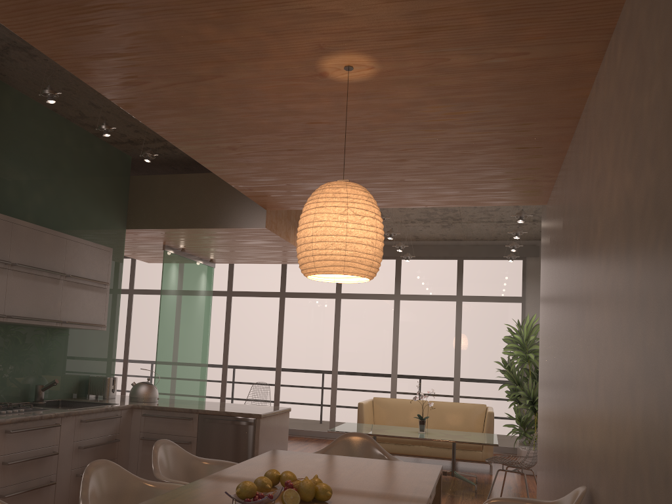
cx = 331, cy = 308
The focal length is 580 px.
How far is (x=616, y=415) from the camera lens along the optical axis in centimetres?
217

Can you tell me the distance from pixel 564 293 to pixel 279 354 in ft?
22.7

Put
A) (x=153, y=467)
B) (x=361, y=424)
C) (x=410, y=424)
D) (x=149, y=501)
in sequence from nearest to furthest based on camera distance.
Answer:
(x=149, y=501) → (x=153, y=467) → (x=361, y=424) → (x=410, y=424)

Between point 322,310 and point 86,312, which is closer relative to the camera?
point 86,312

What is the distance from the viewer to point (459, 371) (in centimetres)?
935

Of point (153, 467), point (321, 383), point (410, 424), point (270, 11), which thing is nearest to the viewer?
point (270, 11)

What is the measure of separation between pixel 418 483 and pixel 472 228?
6400 mm

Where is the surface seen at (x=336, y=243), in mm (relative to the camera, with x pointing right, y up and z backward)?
(20, 281, -2527)

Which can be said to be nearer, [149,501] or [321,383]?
[149,501]

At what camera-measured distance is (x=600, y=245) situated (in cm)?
256

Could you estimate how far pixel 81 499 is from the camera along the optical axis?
2.45m

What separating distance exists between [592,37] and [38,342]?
181 inches

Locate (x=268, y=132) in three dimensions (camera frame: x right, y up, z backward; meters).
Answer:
(-0.40, 1.11, -3.68)

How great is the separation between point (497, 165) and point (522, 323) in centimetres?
555

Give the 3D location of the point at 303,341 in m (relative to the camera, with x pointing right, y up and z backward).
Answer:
(-0.49, -0.58, -10.07)

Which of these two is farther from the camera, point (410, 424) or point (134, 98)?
point (410, 424)

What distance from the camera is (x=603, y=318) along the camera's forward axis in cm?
246

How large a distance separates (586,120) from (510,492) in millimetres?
4558

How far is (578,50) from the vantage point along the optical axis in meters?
2.56

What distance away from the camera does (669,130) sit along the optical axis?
1613 millimetres

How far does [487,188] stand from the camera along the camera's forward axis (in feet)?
15.2

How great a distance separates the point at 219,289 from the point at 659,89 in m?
9.36

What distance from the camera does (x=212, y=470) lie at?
11.8 feet
